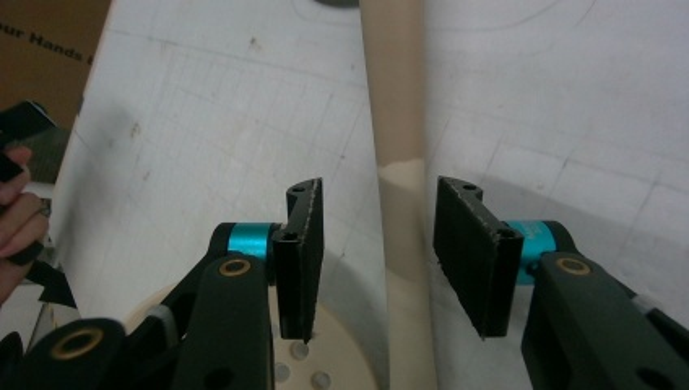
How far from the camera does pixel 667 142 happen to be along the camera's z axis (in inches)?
3.35

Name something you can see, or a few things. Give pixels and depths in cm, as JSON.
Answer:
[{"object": "handle", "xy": [398, 122], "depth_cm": 9.8}]

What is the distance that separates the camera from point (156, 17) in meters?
0.307

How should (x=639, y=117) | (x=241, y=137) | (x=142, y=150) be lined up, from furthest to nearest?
(x=142, y=150) > (x=241, y=137) > (x=639, y=117)

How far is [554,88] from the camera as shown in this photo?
0.335 ft

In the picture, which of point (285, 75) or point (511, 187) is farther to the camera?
point (285, 75)

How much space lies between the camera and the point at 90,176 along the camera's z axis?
0.349 metres

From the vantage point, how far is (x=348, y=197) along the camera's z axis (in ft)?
0.469

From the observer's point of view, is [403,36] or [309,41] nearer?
[403,36]

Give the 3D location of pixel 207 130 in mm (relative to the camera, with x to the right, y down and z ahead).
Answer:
(-86, -40, 221)

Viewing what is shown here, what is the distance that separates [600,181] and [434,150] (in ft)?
0.160

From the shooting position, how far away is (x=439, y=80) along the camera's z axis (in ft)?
0.414

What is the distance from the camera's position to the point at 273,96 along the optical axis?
7.24 inches

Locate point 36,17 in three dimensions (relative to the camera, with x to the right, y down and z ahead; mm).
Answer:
(-1219, -703, 1389)

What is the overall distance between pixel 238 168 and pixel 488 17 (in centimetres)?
13.9

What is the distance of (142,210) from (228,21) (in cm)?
14.9

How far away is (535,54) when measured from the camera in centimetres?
10.7
